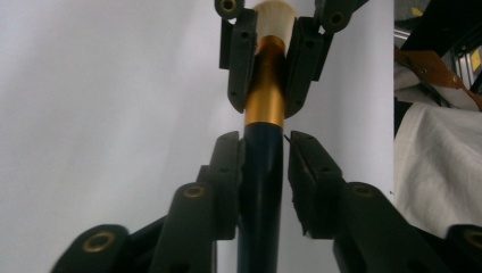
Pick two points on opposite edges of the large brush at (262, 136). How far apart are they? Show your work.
Physical size ≈ 1.4 cm
Edge pixels: (245, 135), (282, 138)
Apparent size = √((282 - 245)² + (138 - 135)²) = 37 px
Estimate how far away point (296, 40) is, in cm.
9.8
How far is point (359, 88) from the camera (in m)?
0.20
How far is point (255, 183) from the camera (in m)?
0.08
